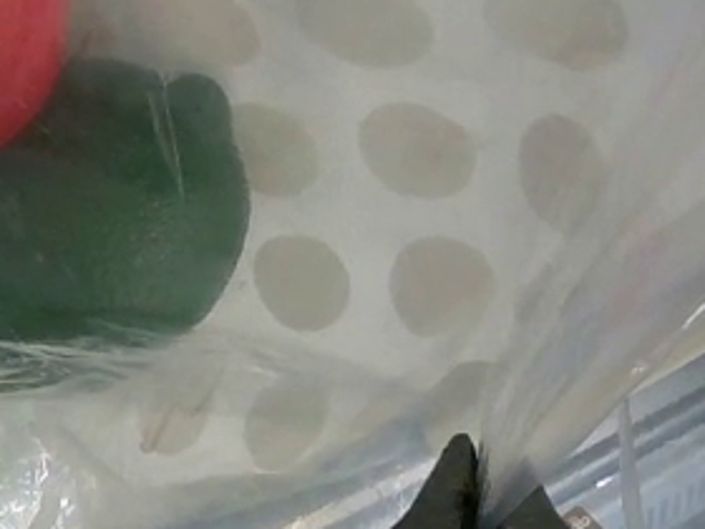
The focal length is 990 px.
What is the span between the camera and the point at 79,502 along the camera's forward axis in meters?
0.298

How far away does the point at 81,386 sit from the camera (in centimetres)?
27.8

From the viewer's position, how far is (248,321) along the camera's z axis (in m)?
0.300

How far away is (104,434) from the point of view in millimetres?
292

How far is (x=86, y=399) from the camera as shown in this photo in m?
0.282

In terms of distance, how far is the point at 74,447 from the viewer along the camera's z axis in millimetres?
290

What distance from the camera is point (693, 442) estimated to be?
19.51 inches

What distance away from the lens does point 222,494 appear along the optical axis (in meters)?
0.322
